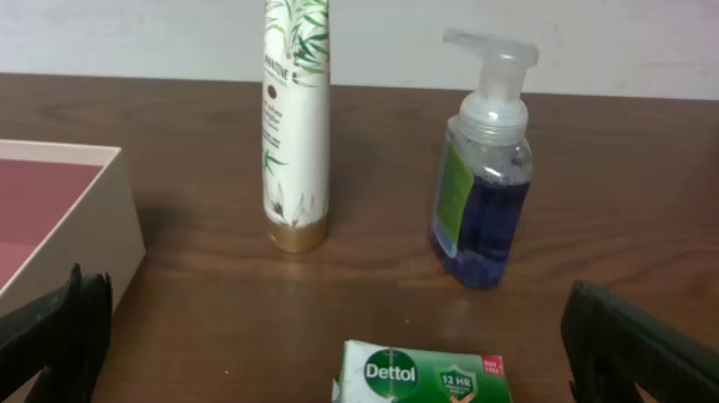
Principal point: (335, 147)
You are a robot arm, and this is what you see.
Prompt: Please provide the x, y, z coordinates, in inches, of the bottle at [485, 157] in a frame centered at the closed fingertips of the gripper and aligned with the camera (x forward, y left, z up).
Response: (7.3, -3.6, 1.1)

